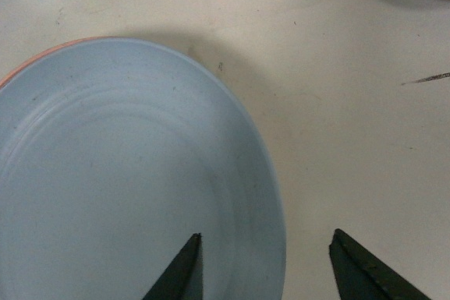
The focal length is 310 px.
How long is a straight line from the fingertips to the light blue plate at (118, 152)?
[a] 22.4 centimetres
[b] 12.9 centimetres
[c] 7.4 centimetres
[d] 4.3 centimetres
b
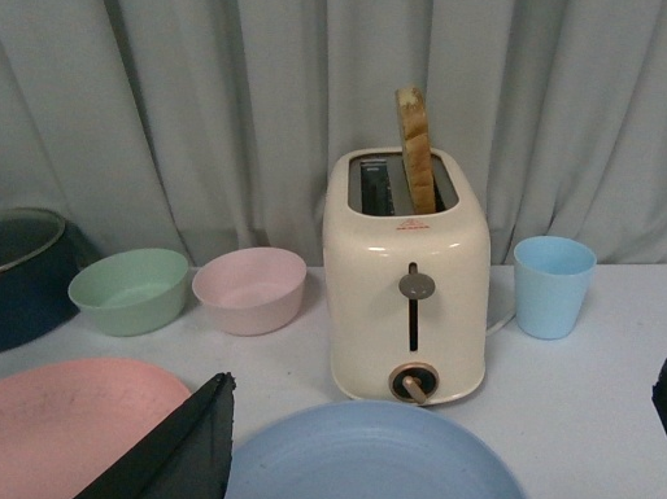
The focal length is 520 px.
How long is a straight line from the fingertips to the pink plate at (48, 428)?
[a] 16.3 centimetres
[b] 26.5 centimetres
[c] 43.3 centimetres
c
